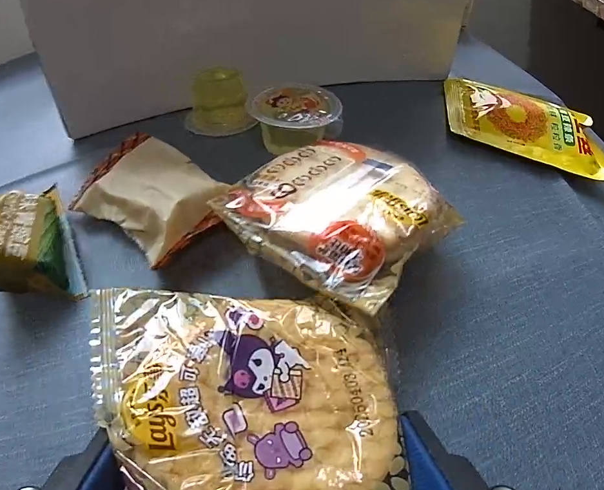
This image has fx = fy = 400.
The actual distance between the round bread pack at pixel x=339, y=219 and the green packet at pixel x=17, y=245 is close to 12.9 cm.
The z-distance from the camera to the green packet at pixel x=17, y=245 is 13.2 cm.
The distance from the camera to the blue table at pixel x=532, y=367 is 14.0 cm.
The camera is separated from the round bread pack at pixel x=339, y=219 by 13.8 cm.
